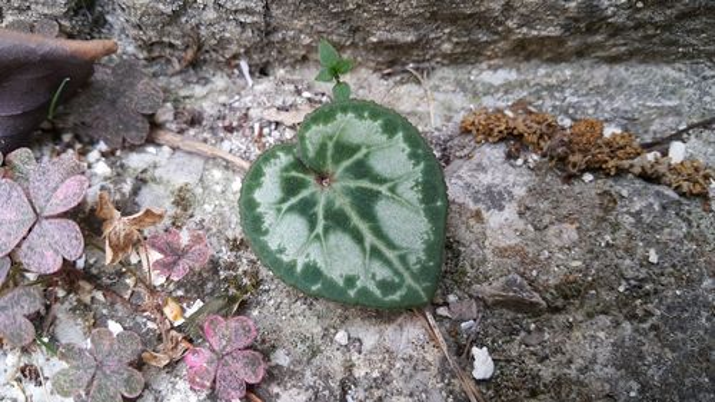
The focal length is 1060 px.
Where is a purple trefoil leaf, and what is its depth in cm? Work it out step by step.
Pixel: (100, 368)
Edges: (53, 384), (140, 351)
Span in pixels = √((140 - 53)² + (384 - 351)²) = 93 px
True span ≈ 2.0 cm
Distance = focal length × true span / span in pixels = 1060 × 2.0 / 93 = 22.8 cm
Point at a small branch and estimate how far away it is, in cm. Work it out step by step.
Pixel: (196, 148)
Edges: (152, 132), (249, 165)
Span in pixels = √((249 - 152)² + (165 - 132)²) = 102 px
True span ≈ 2.5 cm
Distance = focal length × true span / span in pixels = 1060 × 2.5 / 102 = 26.0 cm
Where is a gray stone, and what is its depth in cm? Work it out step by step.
Pixel: (511, 295)
Edges: (475, 288), (545, 302)
Span in pixels = √((545 - 475)² + (302 - 288)²) = 71 px
True span ≈ 1.5 cm
Distance = focal length × true span / span in pixels = 1060 × 1.5 / 71 = 22.4 cm
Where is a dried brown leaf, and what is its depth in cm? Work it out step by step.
Pixel: (123, 228)
Edges: (105, 242), (162, 209)
Span in pixels = √((162 - 105)² + (242 - 209)²) = 66 px
True span ≈ 1.5 cm
Distance = focal length × true span / span in pixels = 1060 × 1.5 / 66 = 24.1 cm
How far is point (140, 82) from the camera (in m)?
0.252
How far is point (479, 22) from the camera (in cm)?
24.4
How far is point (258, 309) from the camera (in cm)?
23.4
